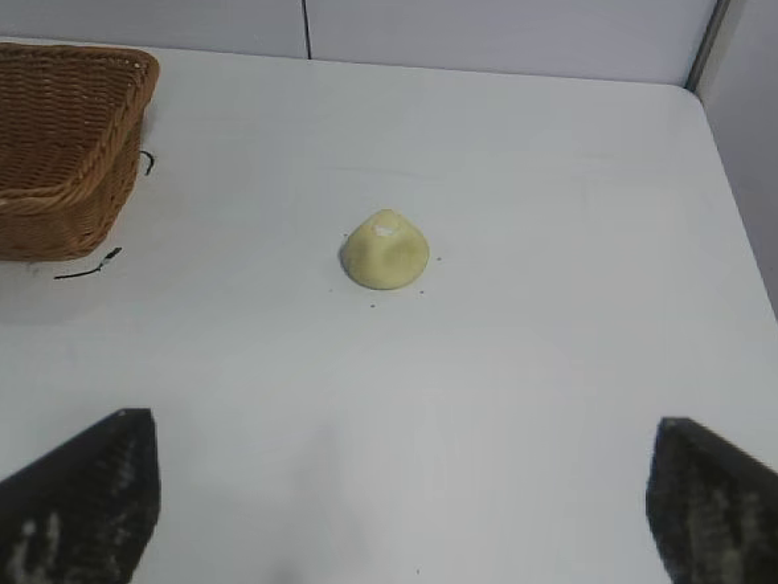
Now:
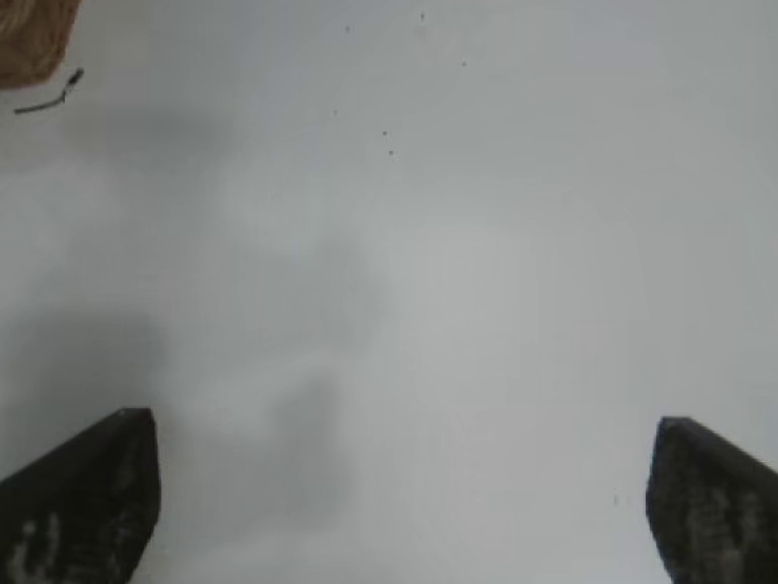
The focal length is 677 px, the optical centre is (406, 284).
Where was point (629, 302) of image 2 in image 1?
[599, 450]
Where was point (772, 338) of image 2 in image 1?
hidden
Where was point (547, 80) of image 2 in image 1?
[516, 274]
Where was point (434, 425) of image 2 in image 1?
[420, 558]
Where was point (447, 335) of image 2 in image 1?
[433, 474]
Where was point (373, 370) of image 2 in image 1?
[363, 502]
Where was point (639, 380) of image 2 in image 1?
[615, 520]
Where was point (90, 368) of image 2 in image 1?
hidden
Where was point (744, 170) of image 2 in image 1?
[689, 346]
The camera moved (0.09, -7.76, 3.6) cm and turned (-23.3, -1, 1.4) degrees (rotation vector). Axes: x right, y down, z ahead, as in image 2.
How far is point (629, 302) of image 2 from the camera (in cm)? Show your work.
Match in image 1: (599, 450)
Lens distortion: small
Without the rotation = (599, 450) rotated by (23.3, 1, -1.4) degrees = (610, 166)
Shift in y = 166 - 302 = -136 px
Pixels from centre = 166 - 284 = -118 px
Depth = (focal length · move down - pixels from centre · move ahead) / shift = (677 · (-7.76) - (-118) · 3.6) / (-136) = (-5253.52 - (-424.8)) / (-136) = -4828.72 / (-136) = 35.5 cm
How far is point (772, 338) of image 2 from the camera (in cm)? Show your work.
Match in image 1: hidden, so can't triangulate
Estimated depth ≈ 33.6 cm
